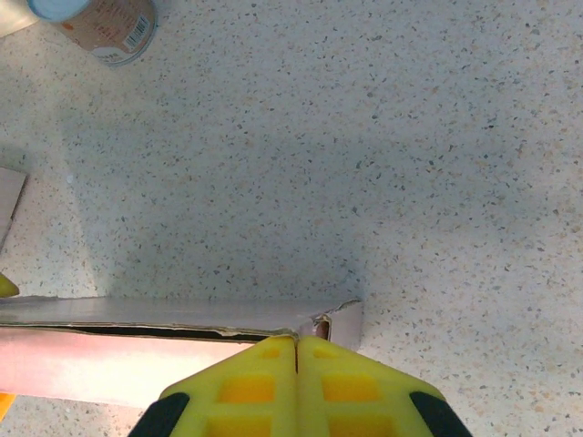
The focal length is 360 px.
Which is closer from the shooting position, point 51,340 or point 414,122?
point 51,340

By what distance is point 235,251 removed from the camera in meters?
0.263

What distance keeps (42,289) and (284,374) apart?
321mm

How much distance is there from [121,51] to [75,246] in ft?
0.567

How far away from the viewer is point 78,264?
0.300 meters

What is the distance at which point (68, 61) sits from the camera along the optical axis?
1.115ft

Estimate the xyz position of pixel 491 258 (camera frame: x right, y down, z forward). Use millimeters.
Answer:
(122, 22, 217)

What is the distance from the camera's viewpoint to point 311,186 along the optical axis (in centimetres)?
25.5

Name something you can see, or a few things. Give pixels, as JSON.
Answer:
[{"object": "box", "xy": [182, 313]}]

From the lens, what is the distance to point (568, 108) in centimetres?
21.8

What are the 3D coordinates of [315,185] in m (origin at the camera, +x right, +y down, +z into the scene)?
(0.016, -0.026, 0.254)

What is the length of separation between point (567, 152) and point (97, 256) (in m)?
0.347

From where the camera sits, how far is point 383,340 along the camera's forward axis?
227 mm

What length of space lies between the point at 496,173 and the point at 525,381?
125 mm

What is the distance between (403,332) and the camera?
22.4 centimetres

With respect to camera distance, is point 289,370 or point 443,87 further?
point 443,87

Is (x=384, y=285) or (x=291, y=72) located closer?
(x=384, y=285)

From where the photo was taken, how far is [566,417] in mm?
196
